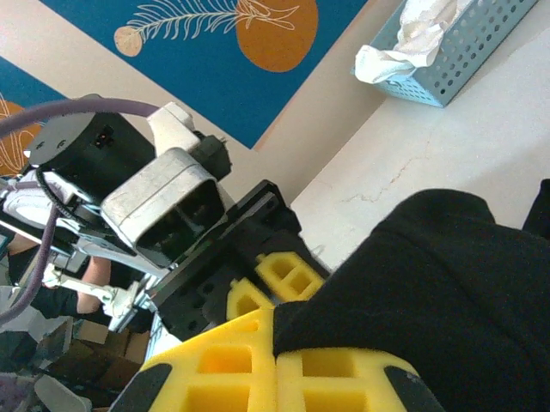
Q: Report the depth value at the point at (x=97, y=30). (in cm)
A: 59.4 cm
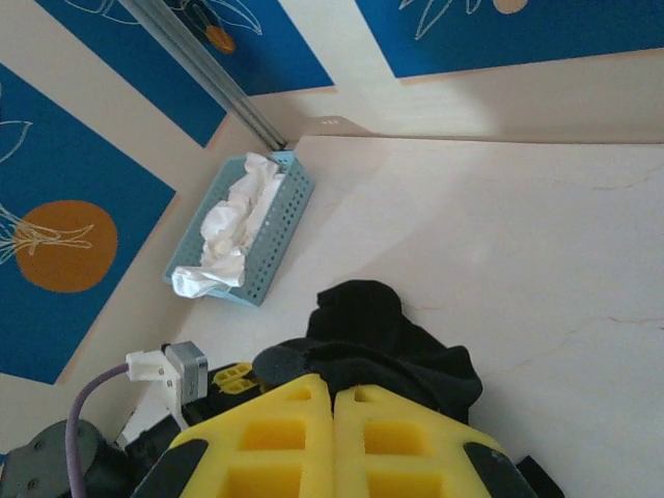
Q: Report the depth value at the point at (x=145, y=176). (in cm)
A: 76.9 cm
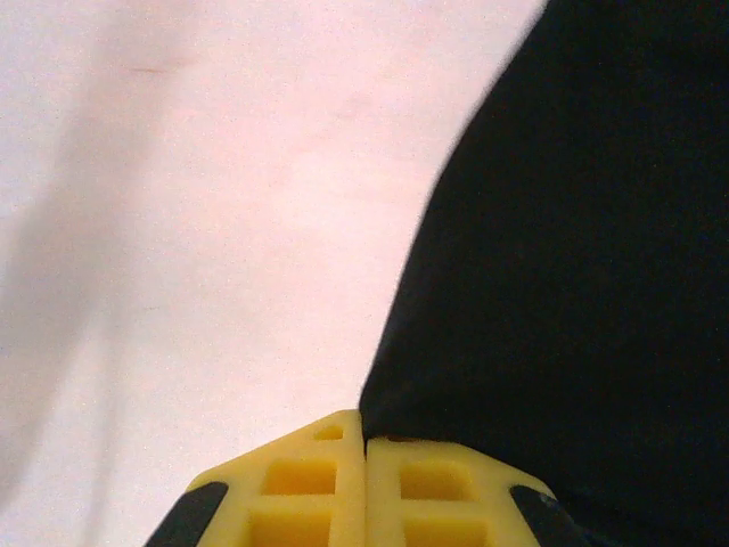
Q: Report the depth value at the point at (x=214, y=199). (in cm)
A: 27.7 cm
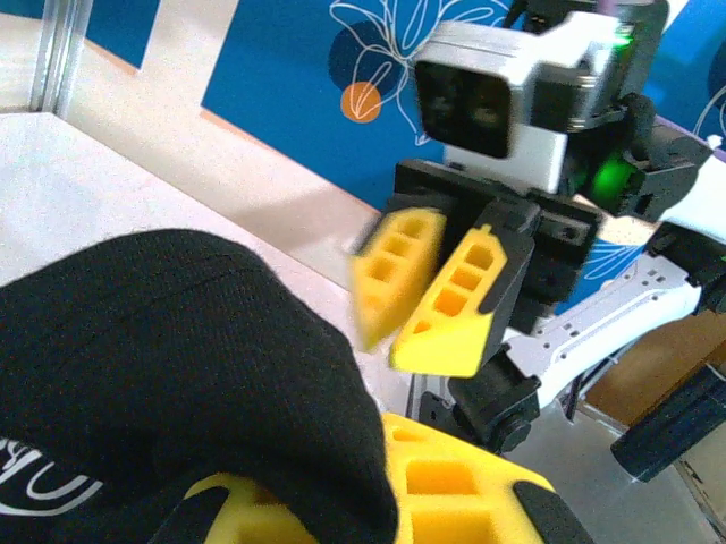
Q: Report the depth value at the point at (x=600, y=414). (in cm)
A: 79.8 cm
